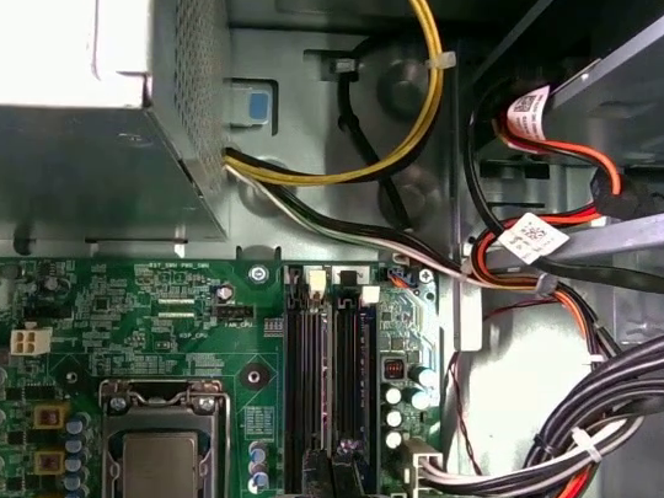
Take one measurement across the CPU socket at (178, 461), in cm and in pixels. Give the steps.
True span: about 5.1 cm
Opposite edges: (102, 461), (229, 461)
Apparent span = 229 - 102 = 127 px
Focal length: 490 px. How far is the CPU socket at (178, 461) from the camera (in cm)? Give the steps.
Depth = focal length * true span / apparent span = 490 * 5.1 / 127 = 19.7 cm
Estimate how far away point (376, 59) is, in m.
0.228
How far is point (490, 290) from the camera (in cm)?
22.9
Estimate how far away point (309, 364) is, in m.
0.204
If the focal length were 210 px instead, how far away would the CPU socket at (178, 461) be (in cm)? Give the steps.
Depth = focal length * true span / apparent span = 210 * 5.1 / 127 = 8.4 cm
